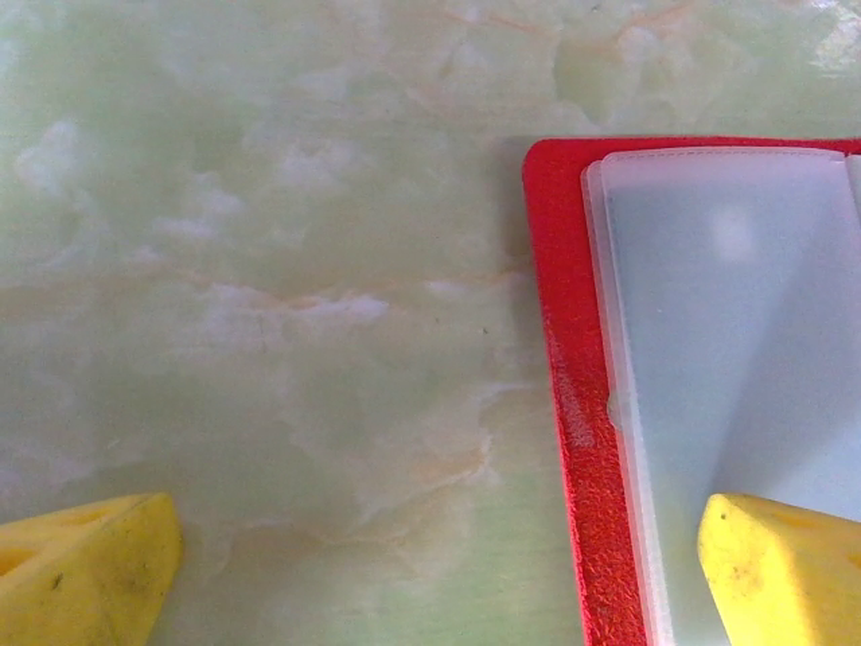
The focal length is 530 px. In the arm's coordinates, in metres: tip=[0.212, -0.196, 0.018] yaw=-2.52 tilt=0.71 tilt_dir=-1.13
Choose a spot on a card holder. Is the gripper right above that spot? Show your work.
Card holder: at (728, 245)
Where the gripper would land: (431, 483)
Error right in the picture ≈ 0.059 m
Error up in the picture ≈ 0.048 m
Picture right, in the arm's axes = (cos(yaw), sin(yaw)) = (cos(-2.52), sin(-2.52)) = (-0.813, -0.582)
Picture up, in the arm's axes = (-sin(yaw), cos(yaw)) = (0.582, -0.813)
Move = error right × picture right + error up × picture up = 0.059 × (-0.813, -0.582) + 0.048 × (0.582, -0.813) = (-0.020, -0.073) m
Target = tip + move = (0.212, -0.196) + (-0.020, -0.073) = (0.192, -0.269) m
Distance to move = √((-0.020)² + (-0.073)²) = 0.076 m
Lined up (within 0.02 m)? 0.076 ≥ 0.02, so no
